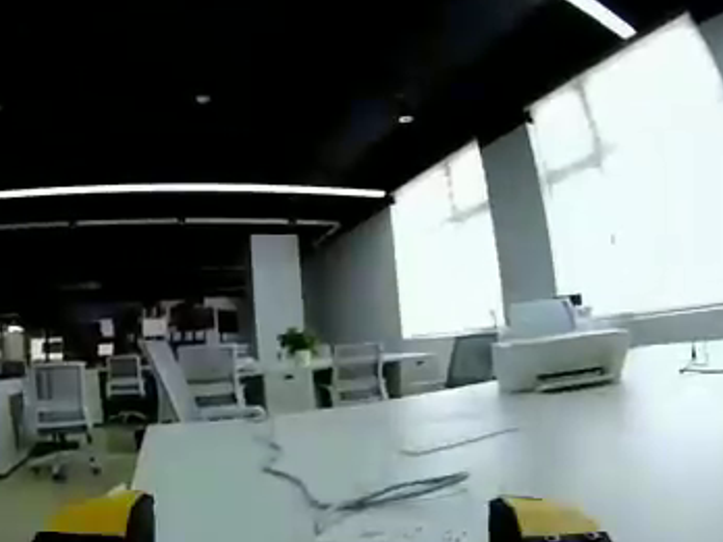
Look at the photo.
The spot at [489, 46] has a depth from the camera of nine feet.
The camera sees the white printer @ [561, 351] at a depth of four feet.
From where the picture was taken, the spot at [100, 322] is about seventeen feet away.
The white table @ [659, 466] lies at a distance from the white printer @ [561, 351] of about three feet.
